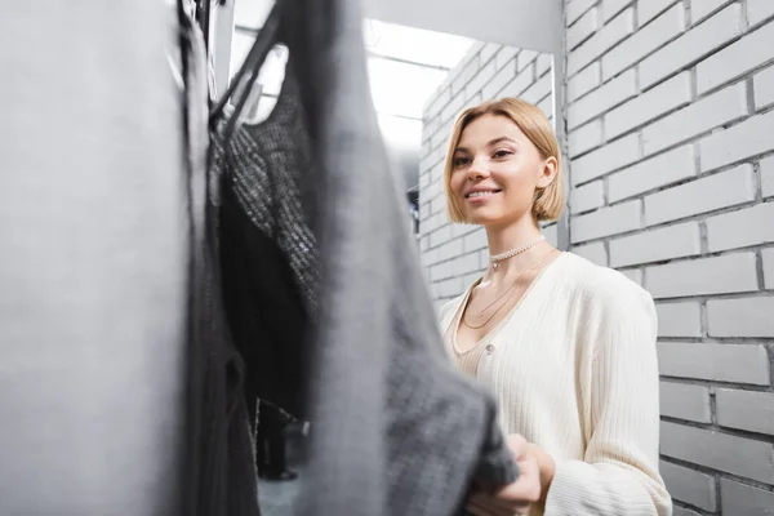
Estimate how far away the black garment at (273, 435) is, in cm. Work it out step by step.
Endpoints: (264, 401), (278, 480)
Real size ≈ 10.2 cm
Size in the image = sqrt((278 - 264)^2 + (480 - 401)^2) = 80 px
Focal length ≈ 540 px
Depth = focal length * real size / size in the image = 540 * 10.2 / 80 = 68.8 cm
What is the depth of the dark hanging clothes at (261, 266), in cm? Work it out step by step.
Endpoints: (286, 75), (301, 417)
Real size ≈ 23.2 cm
Size in the image = sqrt((301 - 286)^2 + (417 - 75)^2) = 342 px
Depth = focal length * real size / size in the image = 540 * 23.2 / 342 = 36.6 cm
